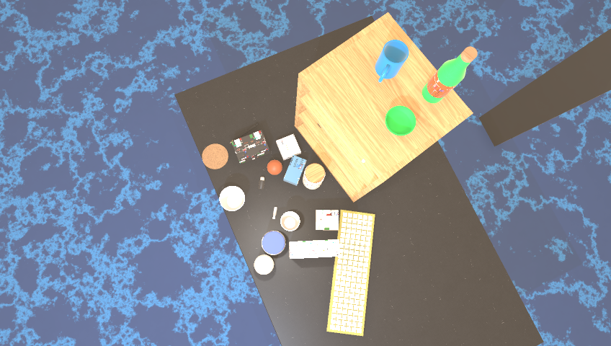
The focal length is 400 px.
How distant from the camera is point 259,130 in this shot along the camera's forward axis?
1.488m

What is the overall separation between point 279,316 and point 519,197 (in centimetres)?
167.2

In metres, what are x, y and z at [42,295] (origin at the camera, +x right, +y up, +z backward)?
(-1.390, -0.648, -2.122)

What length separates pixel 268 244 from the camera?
4.399 ft

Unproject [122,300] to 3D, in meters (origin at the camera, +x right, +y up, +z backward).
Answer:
(-0.975, -0.680, -2.137)

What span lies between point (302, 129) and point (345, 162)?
0.262m

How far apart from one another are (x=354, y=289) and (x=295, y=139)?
59.2 centimetres

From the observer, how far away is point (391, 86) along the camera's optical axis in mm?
1104

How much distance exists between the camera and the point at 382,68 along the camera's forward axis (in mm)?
1068

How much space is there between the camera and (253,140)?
1479 mm

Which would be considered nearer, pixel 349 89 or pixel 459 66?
pixel 459 66

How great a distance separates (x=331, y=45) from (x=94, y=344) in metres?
1.907

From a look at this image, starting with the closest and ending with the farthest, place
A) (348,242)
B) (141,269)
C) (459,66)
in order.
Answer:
1. (459,66)
2. (348,242)
3. (141,269)

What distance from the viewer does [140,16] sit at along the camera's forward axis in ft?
8.013

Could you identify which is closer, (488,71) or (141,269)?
(141,269)

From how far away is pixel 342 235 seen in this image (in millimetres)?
1477

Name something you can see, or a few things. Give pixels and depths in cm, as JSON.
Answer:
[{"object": "bowl", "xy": [400, 120], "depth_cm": 108.2}, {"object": "jar", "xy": [273, 242], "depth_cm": 134.2}, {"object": "box", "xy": [327, 220], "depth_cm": 147.3}]

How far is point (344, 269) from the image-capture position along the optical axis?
145.8 cm
